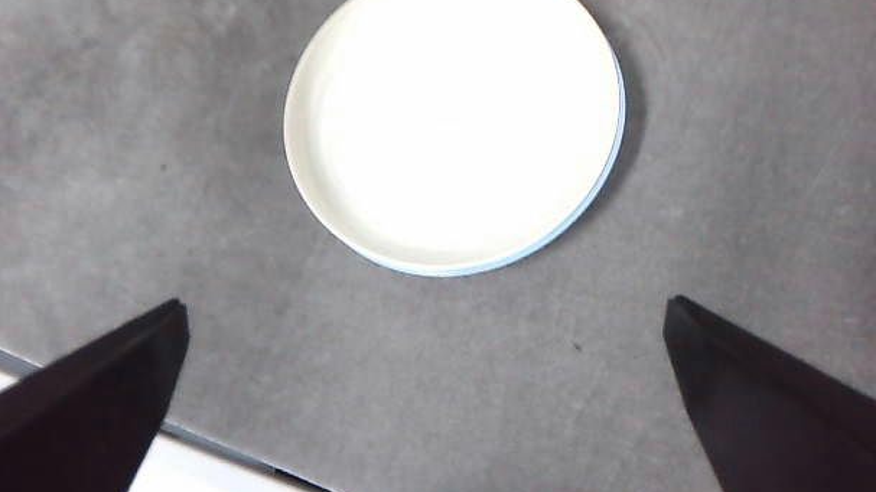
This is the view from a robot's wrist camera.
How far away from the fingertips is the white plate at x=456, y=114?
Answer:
Approximately 30.0 cm.
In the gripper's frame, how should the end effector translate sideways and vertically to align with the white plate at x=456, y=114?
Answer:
Right by 2.0 cm, then down by 5.0 cm.
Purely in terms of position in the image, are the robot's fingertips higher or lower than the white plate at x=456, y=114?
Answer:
Lower.
